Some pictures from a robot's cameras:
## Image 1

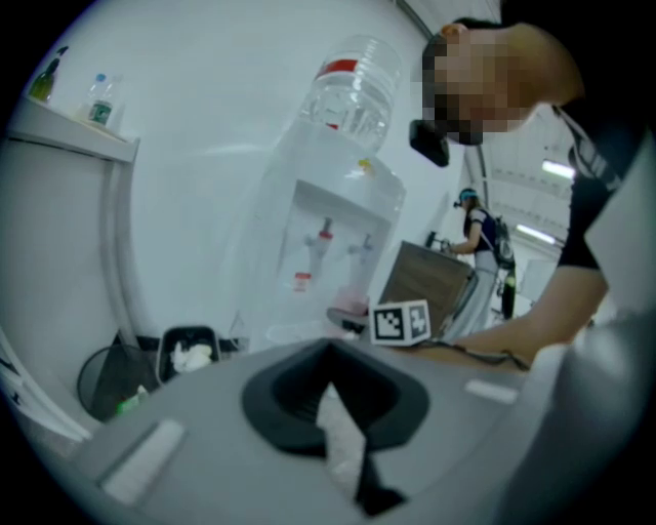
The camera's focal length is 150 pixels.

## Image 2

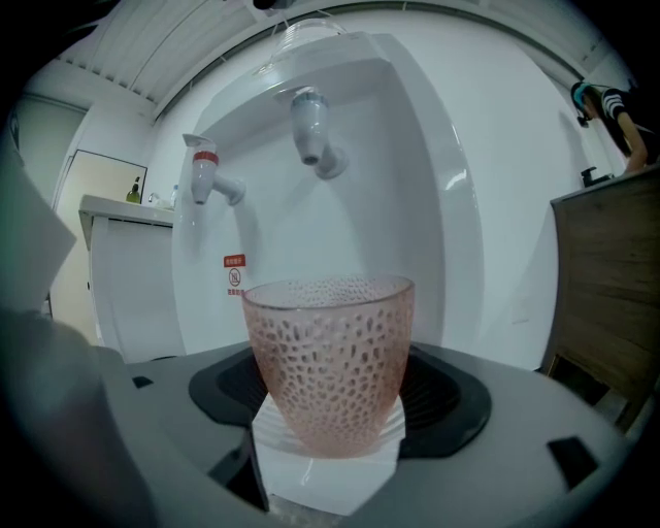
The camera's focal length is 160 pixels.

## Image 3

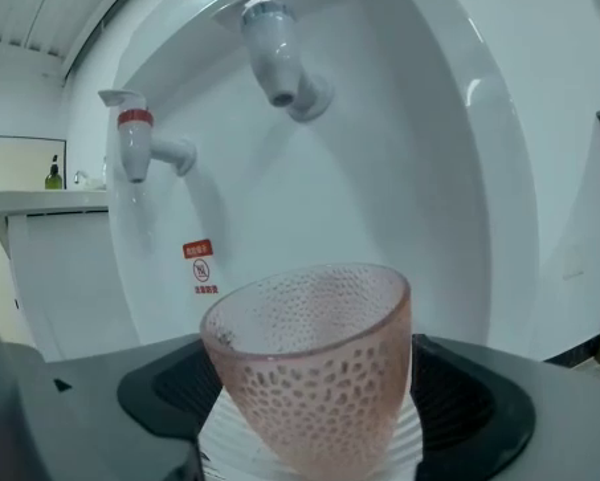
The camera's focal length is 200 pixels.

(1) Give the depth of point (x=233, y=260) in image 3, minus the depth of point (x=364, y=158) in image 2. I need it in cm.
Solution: 2.7 centimetres
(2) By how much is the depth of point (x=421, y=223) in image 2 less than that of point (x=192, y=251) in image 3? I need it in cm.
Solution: 5.2 centimetres
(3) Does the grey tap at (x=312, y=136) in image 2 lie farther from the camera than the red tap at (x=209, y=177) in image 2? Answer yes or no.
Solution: no
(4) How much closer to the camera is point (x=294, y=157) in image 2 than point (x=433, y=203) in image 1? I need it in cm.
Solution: 101.6 centimetres
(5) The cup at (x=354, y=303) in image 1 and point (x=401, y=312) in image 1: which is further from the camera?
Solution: the cup at (x=354, y=303) in image 1
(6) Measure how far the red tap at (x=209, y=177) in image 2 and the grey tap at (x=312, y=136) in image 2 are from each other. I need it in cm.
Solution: around 10.2 centimetres
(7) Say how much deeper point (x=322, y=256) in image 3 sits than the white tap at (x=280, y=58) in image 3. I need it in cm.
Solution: around 5.0 centimetres
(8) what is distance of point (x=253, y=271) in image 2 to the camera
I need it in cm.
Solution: around 14.1 centimetres
